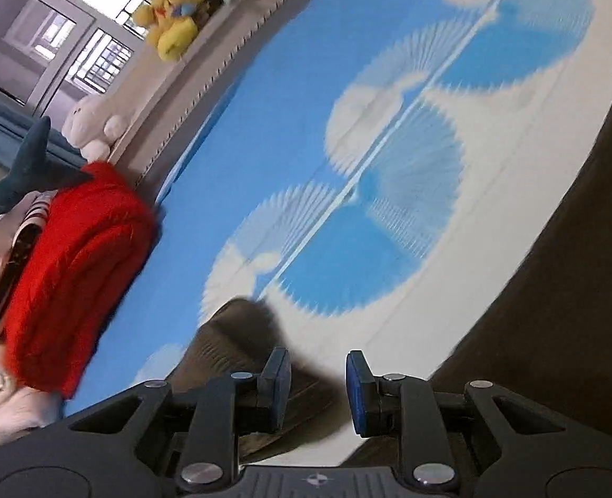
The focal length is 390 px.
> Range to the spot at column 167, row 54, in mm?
I'd estimate 1117 millimeters.
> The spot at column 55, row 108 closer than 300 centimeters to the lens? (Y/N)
Y
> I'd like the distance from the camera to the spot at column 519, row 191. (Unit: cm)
28.7 centimeters, roughly.
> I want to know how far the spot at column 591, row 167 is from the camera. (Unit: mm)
Roughly 226 millimeters.
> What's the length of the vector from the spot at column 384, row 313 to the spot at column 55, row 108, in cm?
~216.0 centimeters
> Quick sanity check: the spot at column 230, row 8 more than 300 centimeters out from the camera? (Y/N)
N
